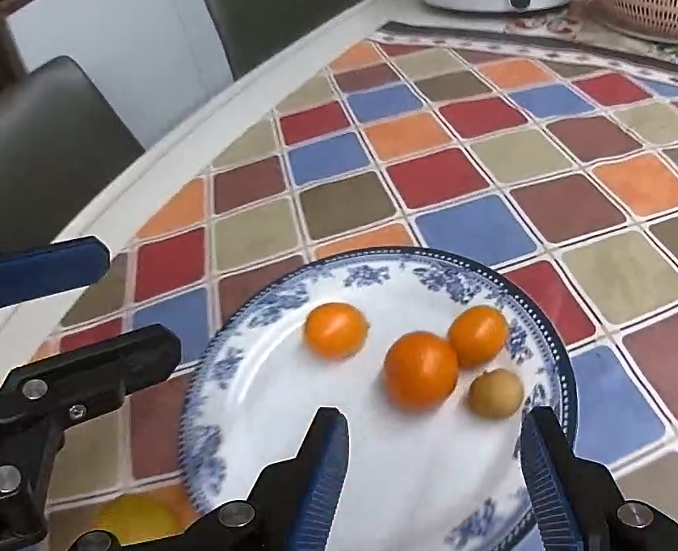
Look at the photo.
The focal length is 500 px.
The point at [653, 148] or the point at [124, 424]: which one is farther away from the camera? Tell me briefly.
The point at [653, 148] is more distant.
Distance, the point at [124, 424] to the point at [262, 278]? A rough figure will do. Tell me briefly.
The distance is about 14 centimeters.
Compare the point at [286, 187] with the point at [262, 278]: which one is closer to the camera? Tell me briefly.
Going with the point at [262, 278].
